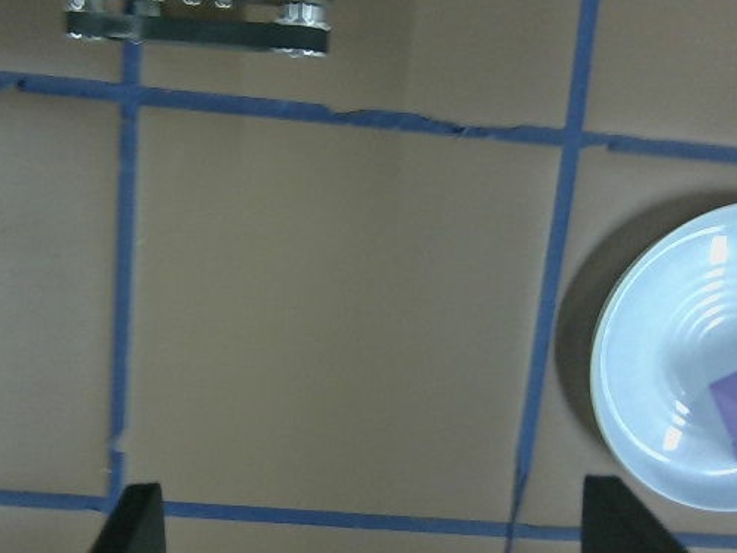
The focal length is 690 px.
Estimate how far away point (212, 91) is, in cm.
37.0
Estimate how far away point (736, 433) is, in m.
0.41
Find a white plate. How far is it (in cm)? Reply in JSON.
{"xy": [697, 310], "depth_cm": 40.1}
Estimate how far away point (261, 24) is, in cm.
30.4
